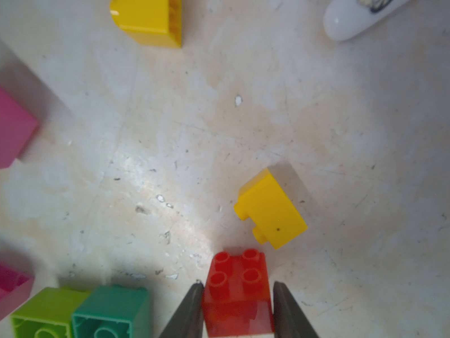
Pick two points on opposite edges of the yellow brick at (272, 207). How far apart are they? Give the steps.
Actual span ≈ 2.0 cm
Edges: (253, 221), (288, 197)
Span in the image = √((288 − 253)² + (221 − 197)²) = 42 px
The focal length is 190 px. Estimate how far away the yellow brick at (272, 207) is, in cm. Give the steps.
Depth = focal length × actual span ÷ span in the image = 190 × 2.0 ÷ 42 = 9.0 cm
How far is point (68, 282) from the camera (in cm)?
12.4
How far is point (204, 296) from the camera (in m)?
0.084
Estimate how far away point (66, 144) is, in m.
0.102
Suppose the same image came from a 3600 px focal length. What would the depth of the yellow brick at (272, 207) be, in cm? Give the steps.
Depth = focal length × actual span ÷ span in the image = 3600 × 2.0 ÷ 42 = 171.4 cm
